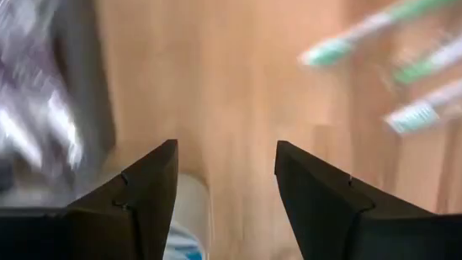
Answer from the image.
How far forward along the gripper's pointing direction does the green-bristled toothbrush at (446, 104) sit relative to the gripper's fingertips? Approximately 0.099 metres.
Horizontal alignment with the green-bristled toothbrush at (446, 104) requires moving which way, left or right? Right, as far as I can tell.
